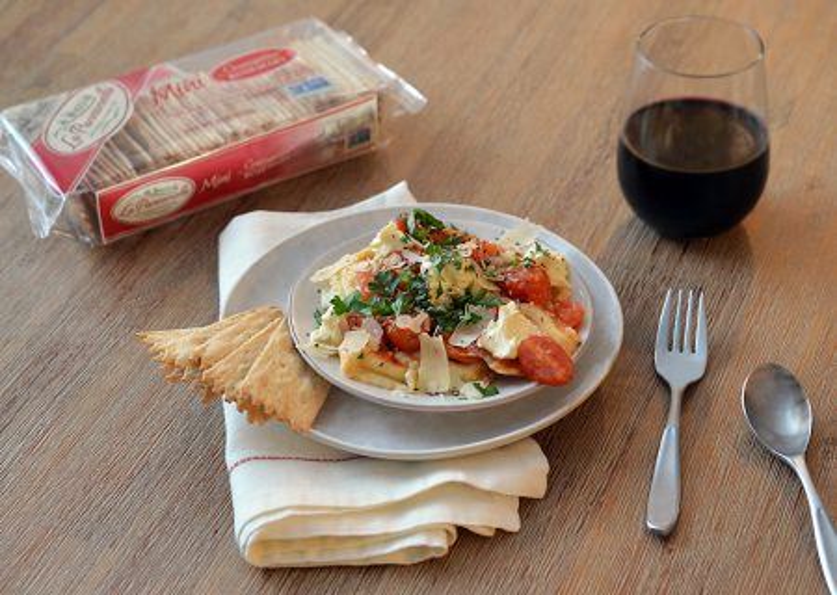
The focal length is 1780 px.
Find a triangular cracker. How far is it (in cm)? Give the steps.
Position in the image: (198, 341)
Edges: (153, 357), (278, 311)
Size in the image = sqrt((278 - 153)^2 + (357 - 311)^2) = 133 px
Actual size: about 7.0 cm
Distance from the camera = focal length * actual size / size in the image = 1780 * 7.0 / 133 = 93.7 cm
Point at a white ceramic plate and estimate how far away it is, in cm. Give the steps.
Position in the image: (436, 426)
Edges: (227, 307), (596, 385)
Size in the image = sqrt((596 - 227)^2 + (385 - 307)^2) = 377 px
Actual size: about 19.5 cm
Distance from the camera = focal length * actual size / size in the image = 1780 * 19.5 / 377 = 92.1 cm
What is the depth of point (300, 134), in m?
1.115
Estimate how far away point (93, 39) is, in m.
1.282
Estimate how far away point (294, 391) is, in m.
0.918
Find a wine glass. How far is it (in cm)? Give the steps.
Position in the image: (694, 127)
Edges: (685, 237), (704, 17)
Size in the image = sqrt((704 - 685)^2 + (237 - 17)^2) = 221 px
Actual size: about 12.7 cm
Distance from the camera = focal length * actual size / size in the image = 1780 * 12.7 / 221 = 102.3 cm
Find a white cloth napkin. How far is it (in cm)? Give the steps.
Position in the image: (346, 484)
Edges: (220, 238), (428, 555)
Size in the image = sqrt((428 - 220)^2 + (555 - 238)^2) = 379 px
Actual size: about 18.9 cm
Distance from the camera = focal length * actual size / size in the image = 1780 * 18.9 / 379 = 88.8 cm
